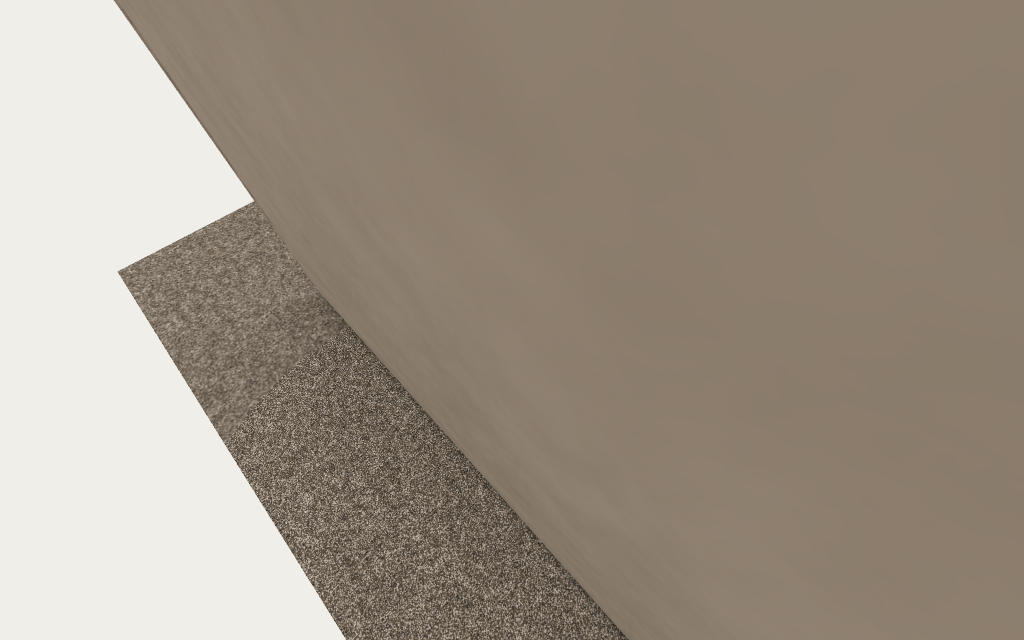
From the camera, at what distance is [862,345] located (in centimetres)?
17.1

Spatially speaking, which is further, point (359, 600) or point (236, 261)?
point (236, 261)

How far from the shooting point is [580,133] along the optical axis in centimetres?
21.3

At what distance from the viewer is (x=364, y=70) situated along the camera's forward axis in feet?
1.125

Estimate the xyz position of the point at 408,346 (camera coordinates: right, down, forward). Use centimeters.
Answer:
(-29.3, 7.5, 113.8)

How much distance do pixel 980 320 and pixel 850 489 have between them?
0.136 meters

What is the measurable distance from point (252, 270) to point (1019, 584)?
303.2 cm

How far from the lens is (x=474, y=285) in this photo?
18.27 inches

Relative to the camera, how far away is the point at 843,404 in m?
0.196

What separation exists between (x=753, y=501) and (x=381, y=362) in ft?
7.018

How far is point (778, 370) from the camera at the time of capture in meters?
0.213

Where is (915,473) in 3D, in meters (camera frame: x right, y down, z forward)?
(0.191, 0.073, 0.190)

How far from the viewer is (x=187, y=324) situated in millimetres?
2331

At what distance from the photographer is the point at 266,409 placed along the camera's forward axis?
2094 millimetres

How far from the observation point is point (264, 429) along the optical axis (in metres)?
2.043

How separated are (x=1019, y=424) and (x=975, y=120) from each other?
0.378 ft

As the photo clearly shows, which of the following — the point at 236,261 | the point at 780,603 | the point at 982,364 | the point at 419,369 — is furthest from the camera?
the point at 236,261

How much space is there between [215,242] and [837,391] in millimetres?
3269

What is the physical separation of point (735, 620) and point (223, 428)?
2.326 meters

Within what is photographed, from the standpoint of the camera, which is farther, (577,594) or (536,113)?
(577,594)

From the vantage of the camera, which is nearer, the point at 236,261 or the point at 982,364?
the point at 982,364

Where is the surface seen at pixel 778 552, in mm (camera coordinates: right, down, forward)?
(218, 190, 330)

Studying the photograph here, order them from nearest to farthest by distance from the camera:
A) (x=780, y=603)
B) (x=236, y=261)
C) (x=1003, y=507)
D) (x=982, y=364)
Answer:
1. (x=982, y=364)
2. (x=1003, y=507)
3. (x=780, y=603)
4. (x=236, y=261)
